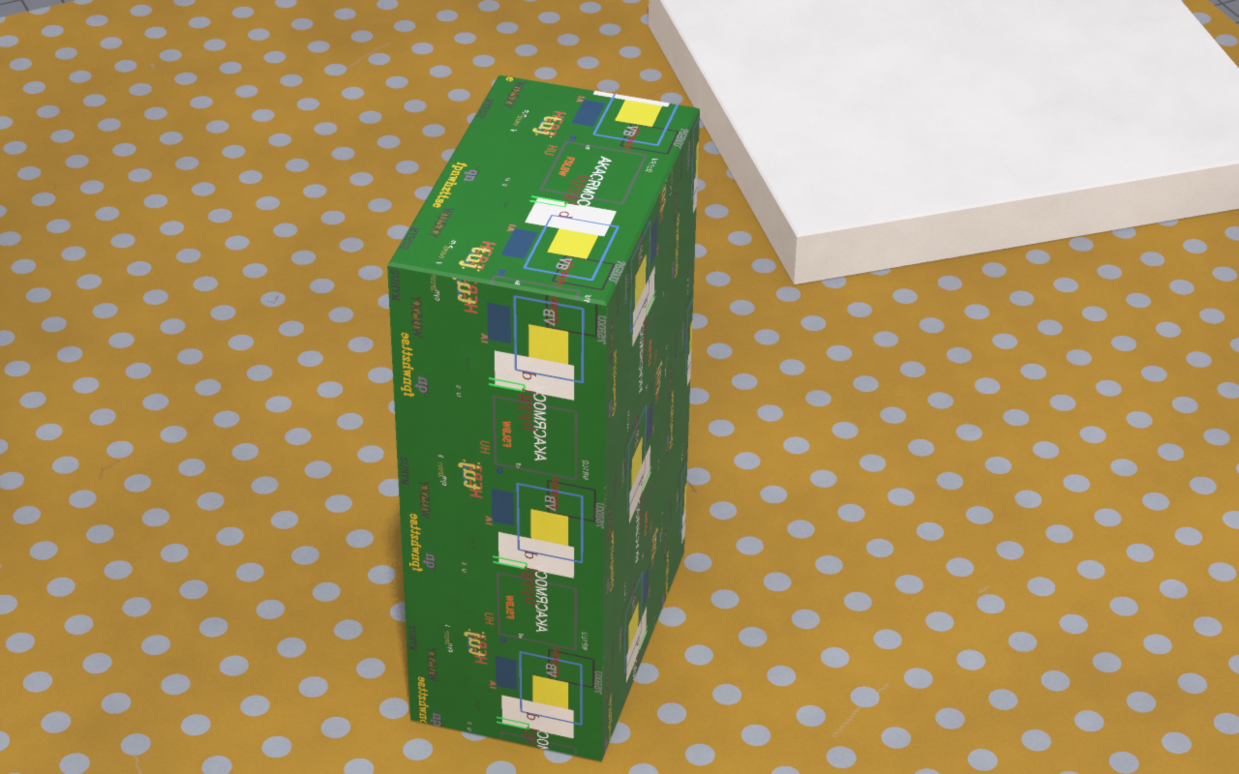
larger camera distance the box at column 544, row 409 or point column 982, row 42:
point column 982, row 42
point column 475, row 391 depth (from camera) (inches):
29.4
camera proximity point column 683, row 525 vs point column 960, row 51:
point column 683, row 525
